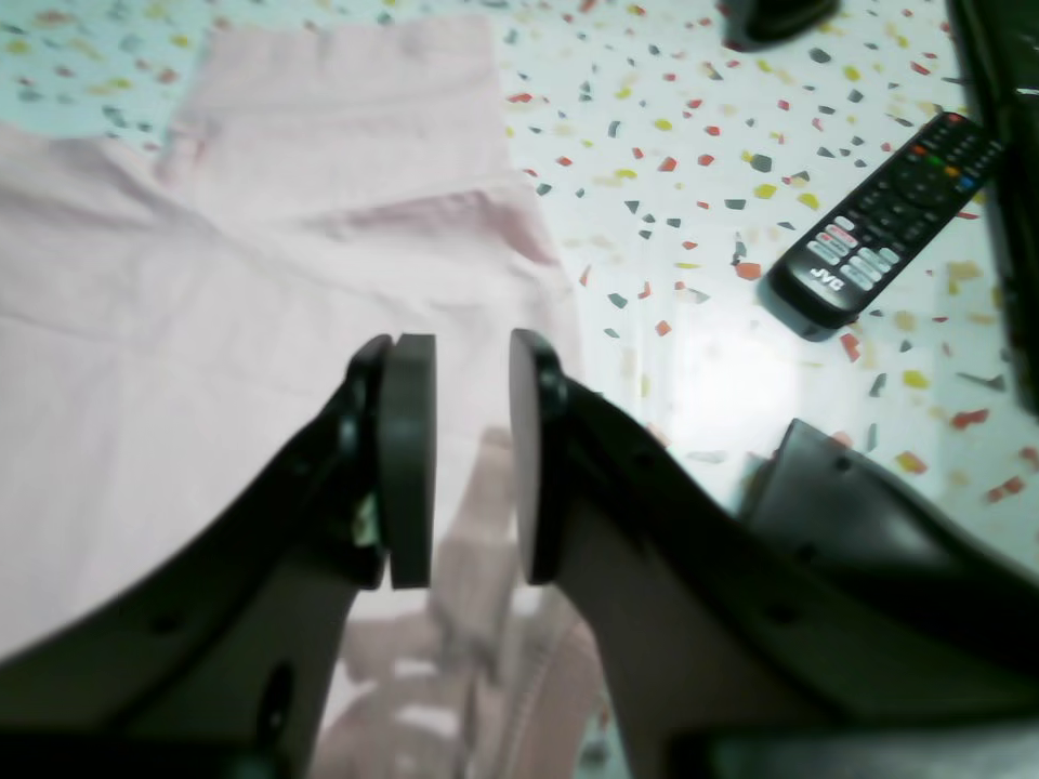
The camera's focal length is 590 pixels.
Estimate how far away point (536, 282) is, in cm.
30.2
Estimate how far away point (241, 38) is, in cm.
36.4
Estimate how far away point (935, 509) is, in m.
0.264
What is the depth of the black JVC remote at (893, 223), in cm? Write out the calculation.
Physical size ≈ 4.5 cm
Edge pixels: (857, 187), (921, 250)
Size in pixels = √((921 − 857)² + (250 − 187)²) = 90 px
Distance = focal length × physical size ÷ size in pixels = 590 × 4.5 ÷ 90 = 29.5 cm
